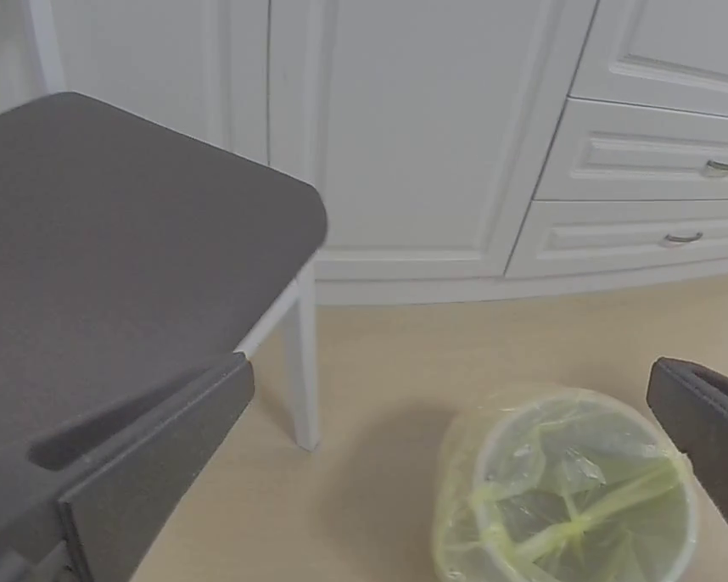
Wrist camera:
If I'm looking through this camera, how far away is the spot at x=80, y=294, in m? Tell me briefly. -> The distance from the camera to the spot at x=80, y=294 is 0.255 meters.
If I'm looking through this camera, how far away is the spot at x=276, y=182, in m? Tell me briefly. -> The distance from the camera to the spot at x=276, y=182 is 0.347 meters.
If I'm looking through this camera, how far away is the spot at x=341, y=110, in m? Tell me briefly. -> The distance from the camera to the spot at x=341, y=110 is 0.521 meters.
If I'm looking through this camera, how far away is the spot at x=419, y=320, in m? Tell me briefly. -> The distance from the camera to the spot at x=419, y=320 is 0.825 meters.
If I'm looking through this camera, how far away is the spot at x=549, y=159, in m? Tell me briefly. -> The distance from the camera to the spot at x=549, y=159 is 0.594 meters.
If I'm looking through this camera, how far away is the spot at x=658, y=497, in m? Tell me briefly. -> The distance from the camera to the spot at x=658, y=497 is 0.400 meters.
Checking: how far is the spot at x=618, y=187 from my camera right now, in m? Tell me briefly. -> The estimated depth of the spot at x=618, y=187 from the camera is 0.645 meters.
